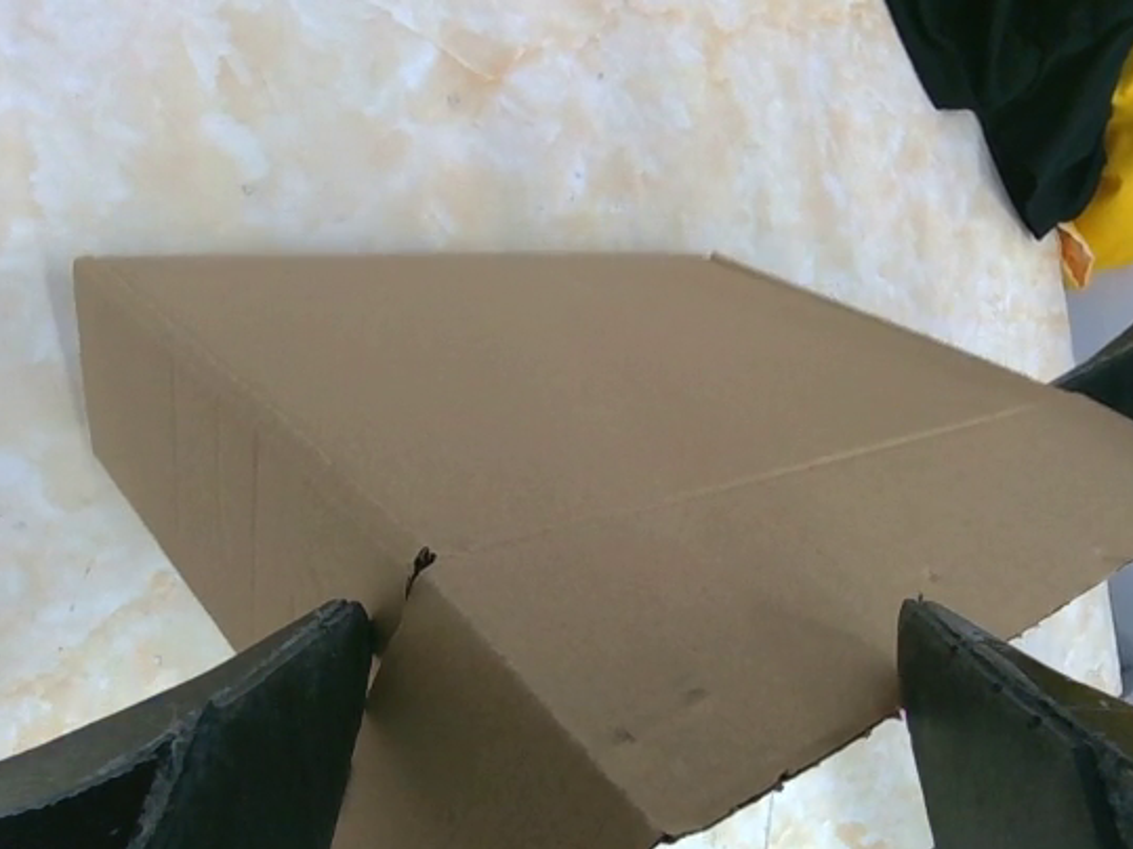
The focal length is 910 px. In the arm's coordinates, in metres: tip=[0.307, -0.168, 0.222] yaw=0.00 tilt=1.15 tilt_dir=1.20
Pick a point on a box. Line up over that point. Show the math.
Box: pixel (633, 471)
Going straight down, the gripper lands at: (632, 622)
Offset right in the picture ≈ 0.023 m
Offset up in the picture ≈ 0.032 m
Picture right, in the arm's axes = (cos(yaw), sin(yaw)) = (cos(0.00), sin(0.00)) = (1.000, 0.000)
Picture up, in the arm's axes = (-sin(yaw), cos(yaw)) = (0.000, 1.000)
Move = offset right * picture right + offset up * picture up = 0.023 * (1.000, 0.000) + 0.032 * (0.000, 1.000) = (0.023, 0.032) m
Target = tip + move = (0.307, -0.168) + (0.023, 0.032) = (0.330, -0.136) m
Length of the move = sqrt(0.023^2 + 0.032^2) = 0.039 m
Lined up before moving (within 0.02 m)? 0.039 >= 0.02, so no
